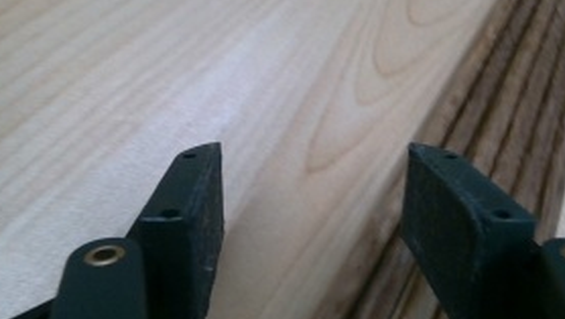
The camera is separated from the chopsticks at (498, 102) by 15 cm.
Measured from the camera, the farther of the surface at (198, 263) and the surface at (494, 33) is the surface at (494, 33).
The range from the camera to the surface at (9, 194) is 11 cm.
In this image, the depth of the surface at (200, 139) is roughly 13 cm.
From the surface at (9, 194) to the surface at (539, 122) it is 16 cm.
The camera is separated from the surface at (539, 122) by 15 cm.
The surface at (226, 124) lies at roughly 13 cm from the camera.
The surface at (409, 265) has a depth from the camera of 12 cm.
